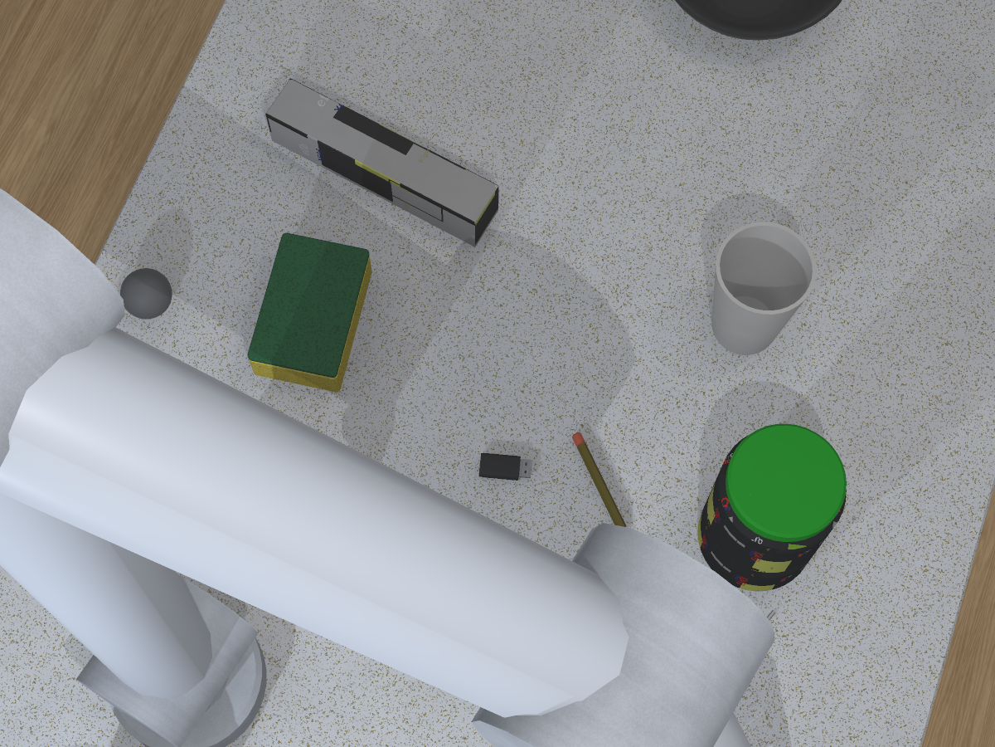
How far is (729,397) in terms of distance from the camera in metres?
1.324

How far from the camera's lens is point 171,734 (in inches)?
44.06

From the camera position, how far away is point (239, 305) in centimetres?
134.9

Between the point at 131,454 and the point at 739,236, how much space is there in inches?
30.93

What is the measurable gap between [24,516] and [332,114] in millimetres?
771

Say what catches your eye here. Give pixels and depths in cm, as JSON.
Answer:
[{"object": "pencil", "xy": [598, 480], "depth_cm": 129.3}, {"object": "sponge", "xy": [310, 312], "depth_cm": 130.4}]

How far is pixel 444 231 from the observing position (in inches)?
54.00

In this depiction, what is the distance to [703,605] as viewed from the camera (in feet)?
2.107

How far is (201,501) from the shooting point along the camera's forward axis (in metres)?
0.551

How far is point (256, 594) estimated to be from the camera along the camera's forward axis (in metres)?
0.579

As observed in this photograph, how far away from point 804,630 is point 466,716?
25.8 cm

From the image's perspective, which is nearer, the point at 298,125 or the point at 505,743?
the point at 505,743

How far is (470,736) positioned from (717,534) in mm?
232

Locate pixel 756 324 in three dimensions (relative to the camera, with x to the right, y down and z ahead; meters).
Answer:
(0.191, -0.036, 1.255)

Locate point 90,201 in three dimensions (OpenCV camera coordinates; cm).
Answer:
(-56.1, -23.7, 234.8)

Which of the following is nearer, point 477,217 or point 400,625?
point 400,625

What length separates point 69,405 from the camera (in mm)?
527

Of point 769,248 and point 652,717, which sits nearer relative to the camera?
point 652,717
